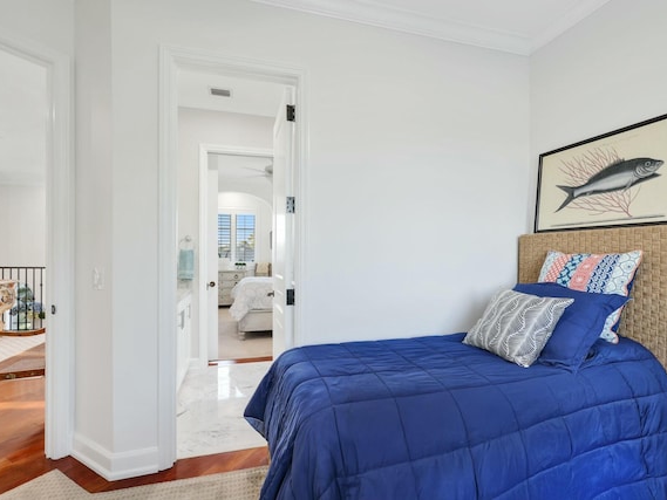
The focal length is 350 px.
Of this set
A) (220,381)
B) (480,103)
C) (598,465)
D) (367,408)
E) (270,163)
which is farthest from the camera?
(270,163)

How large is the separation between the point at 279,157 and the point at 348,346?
4.63ft

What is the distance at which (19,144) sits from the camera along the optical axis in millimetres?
4706

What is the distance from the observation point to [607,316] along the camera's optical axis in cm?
162

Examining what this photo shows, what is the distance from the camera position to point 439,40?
2306mm

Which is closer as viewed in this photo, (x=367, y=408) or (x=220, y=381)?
(x=367, y=408)

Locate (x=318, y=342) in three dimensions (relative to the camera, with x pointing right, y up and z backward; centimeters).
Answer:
(-9, -54, -204)

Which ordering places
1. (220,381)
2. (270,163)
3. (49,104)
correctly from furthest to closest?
1. (270,163)
2. (220,381)
3. (49,104)

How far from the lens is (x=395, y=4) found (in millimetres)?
2103

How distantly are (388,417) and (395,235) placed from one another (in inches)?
49.5

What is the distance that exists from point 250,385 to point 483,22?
330 cm

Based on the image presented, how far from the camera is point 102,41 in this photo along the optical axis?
181 centimetres

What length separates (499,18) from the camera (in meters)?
2.26

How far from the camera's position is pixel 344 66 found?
2105 mm

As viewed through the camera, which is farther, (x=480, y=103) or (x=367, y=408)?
(x=480, y=103)

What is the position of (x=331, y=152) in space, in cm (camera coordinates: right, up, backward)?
(-2, 58, -207)

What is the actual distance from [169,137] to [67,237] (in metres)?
0.82

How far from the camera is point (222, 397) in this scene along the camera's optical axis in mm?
2857

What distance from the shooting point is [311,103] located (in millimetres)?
2041

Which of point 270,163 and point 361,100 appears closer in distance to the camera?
point 361,100

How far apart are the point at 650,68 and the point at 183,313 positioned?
353 centimetres

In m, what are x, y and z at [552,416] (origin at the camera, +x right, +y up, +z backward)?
(0.83, -0.63, -1.35)

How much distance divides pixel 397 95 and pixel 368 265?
1084 mm
